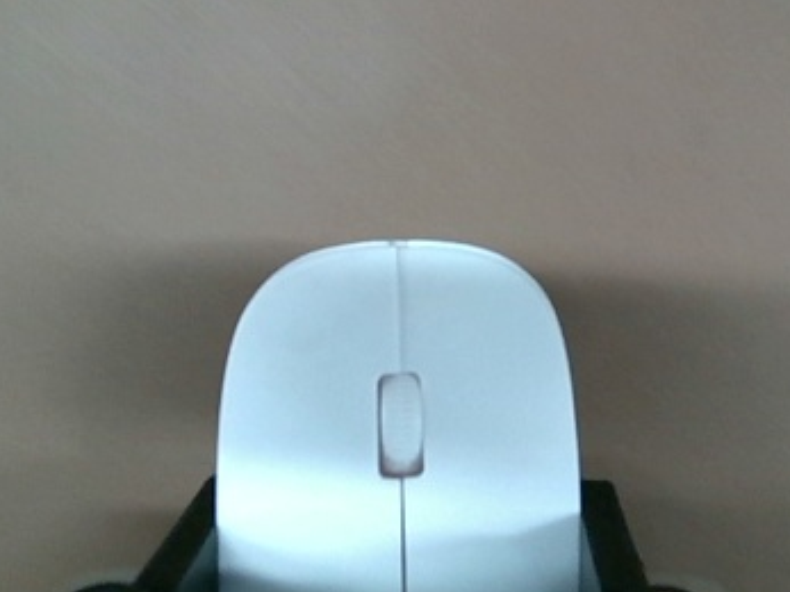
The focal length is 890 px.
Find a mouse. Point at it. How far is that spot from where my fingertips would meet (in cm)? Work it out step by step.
Where the fingertips would meet: pixel (407, 523), depth ≈ 16.4 cm
Mouse: pixel (397, 515), depth ≈ 12.9 cm
Forward = object depth - fingertip depth = 12.9 - 16.4 = -3.5 cm
Right of the fingertips ≈ 0.1 cm
Down from the fingertips ≈ -1.5 cm
Distance = √(forward² + right² + down²) = √((-3.5)² + 0.1² + (-1.5)²) = 3.8 cm
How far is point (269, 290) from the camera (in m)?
0.138
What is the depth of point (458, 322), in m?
0.138
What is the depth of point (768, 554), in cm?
18.8
